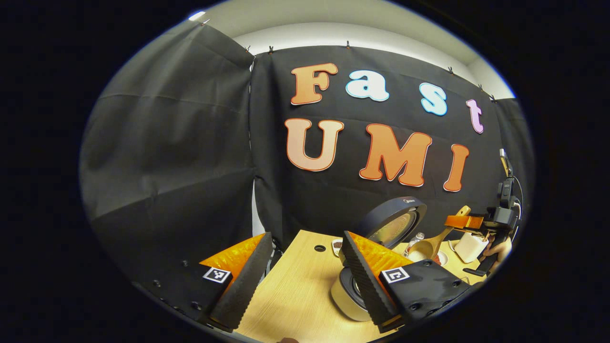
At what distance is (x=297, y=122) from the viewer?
823 millimetres

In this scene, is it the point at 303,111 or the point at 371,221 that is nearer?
the point at 371,221

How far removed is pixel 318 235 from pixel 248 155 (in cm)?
70.4

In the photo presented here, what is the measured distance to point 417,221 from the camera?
0.321 meters

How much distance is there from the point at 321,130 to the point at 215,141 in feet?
1.826

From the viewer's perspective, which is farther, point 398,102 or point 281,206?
point 281,206

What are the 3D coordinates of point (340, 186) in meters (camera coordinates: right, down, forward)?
(0.194, 0.074, 0.813)

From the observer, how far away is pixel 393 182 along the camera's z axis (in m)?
0.700

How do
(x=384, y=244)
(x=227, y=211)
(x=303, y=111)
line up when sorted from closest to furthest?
1. (x=384, y=244)
2. (x=227, y=211)
3. (x=303, y=111)

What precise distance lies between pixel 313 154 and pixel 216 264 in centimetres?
78.7

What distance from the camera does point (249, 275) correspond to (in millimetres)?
78

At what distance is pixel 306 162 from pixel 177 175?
0.662 meters

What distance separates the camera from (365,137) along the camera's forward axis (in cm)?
70.7

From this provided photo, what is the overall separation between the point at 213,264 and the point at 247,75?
3.776 ft

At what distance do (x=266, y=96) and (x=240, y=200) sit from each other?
76.8 cm

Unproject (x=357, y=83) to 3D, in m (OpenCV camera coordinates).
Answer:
(0.290, -0.565, 0.665)

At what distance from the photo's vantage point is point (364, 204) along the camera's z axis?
2.552ft

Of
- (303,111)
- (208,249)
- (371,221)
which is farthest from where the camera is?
(303,111)

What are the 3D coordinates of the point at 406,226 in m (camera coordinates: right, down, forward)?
(0.291, 0.173, 0.343)

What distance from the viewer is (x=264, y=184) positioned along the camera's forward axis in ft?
3.268

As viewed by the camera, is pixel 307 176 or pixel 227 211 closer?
pixel 227 211

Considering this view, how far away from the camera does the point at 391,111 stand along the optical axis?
2.100ft

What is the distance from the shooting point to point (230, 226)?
29.81 inches
